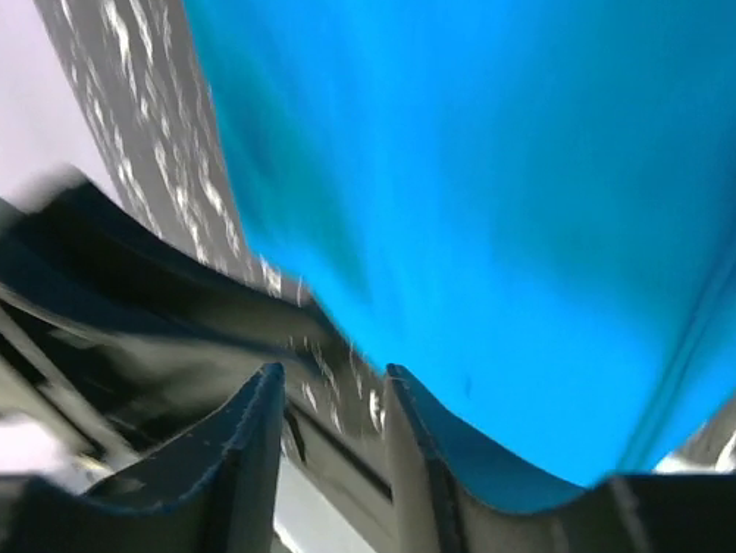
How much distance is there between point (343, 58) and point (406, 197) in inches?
2.01

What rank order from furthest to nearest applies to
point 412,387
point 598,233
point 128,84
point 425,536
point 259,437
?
point 128,84, point 598,233, point 412,387, point 259,437, point 425,536

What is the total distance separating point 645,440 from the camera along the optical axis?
174 mm

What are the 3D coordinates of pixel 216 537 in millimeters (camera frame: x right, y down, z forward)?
(-18, 30, 65)

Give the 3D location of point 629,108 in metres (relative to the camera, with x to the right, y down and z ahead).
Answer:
(0.058, -0.037, 0.132)

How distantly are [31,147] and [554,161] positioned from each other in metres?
0.688

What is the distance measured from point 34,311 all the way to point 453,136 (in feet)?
0.485

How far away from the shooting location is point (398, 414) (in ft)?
0.359

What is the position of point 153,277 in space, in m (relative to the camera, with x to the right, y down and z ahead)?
(-0.089, 0.000, 0.234)

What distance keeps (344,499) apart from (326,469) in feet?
0.108

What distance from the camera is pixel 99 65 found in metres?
0.501

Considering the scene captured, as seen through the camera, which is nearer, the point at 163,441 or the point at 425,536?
the point at 425,536

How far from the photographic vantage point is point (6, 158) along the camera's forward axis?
0.649 meters

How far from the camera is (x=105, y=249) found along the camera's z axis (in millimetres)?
228

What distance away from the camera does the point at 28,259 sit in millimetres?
199

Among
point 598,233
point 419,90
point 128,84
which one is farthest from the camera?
point 128,84

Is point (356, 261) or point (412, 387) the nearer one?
point (412, 387)

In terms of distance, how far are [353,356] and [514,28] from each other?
25.6 centimetres

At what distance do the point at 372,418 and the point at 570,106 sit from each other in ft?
0.958

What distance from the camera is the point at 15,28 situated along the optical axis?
0.607 meters

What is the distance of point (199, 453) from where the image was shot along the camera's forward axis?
0.277ft

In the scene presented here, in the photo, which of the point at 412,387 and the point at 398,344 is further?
the point at 398,344

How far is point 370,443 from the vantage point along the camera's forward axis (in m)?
0.421
